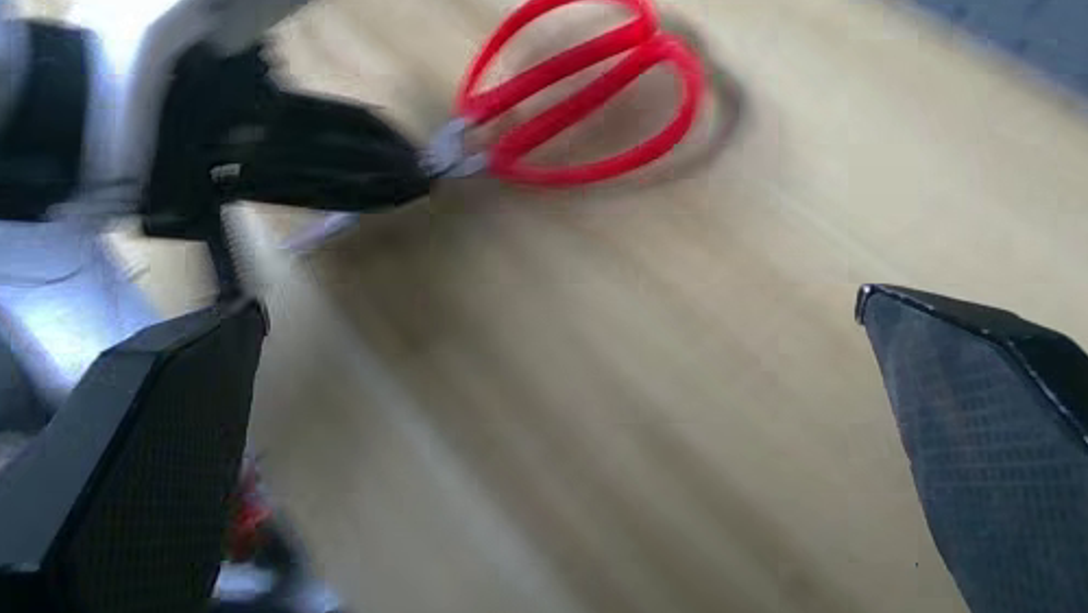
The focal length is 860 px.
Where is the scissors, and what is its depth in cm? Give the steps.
Location: (642, 46)
Opposite edges: (479, 173), (660, 25)
Size in the image = √((660 − 479)² + (173 − 25)²) = 234 px
Real size ≈ 8.8 cm
Distance = focal length × real size / size in the image = 860 × 8.8 / 234 = 32.3 cm
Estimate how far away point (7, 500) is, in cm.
6.4
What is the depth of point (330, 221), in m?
0.33
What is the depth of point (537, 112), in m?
0.33
